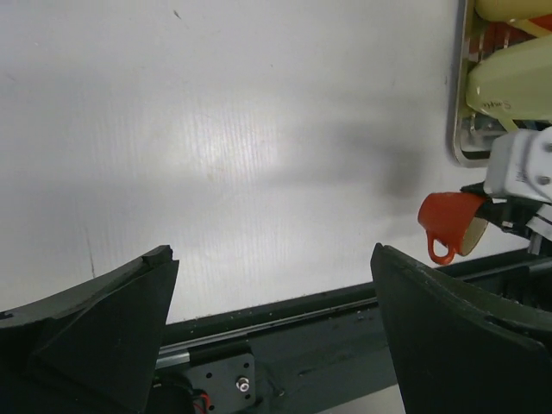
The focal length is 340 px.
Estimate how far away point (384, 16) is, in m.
0.34
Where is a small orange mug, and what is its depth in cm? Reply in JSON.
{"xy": [447, 217], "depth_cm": 32.6}
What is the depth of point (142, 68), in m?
0.27
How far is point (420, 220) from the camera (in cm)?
36.2
